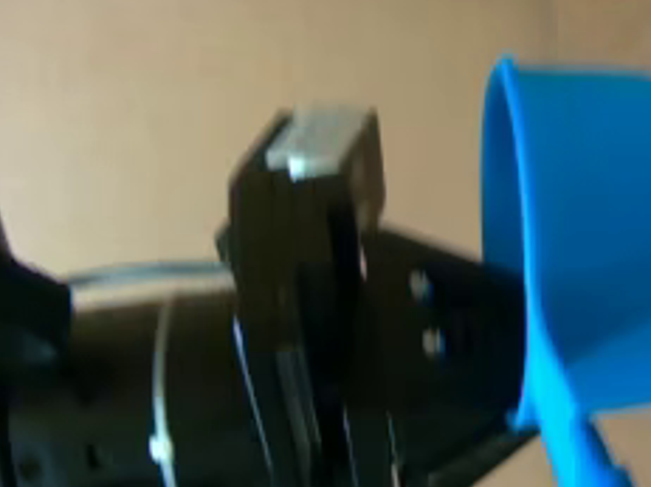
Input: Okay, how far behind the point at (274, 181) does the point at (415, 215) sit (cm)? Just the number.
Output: 70.7
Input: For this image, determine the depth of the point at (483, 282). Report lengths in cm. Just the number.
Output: 23.8
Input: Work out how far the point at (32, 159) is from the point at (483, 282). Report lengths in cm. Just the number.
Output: 75.2
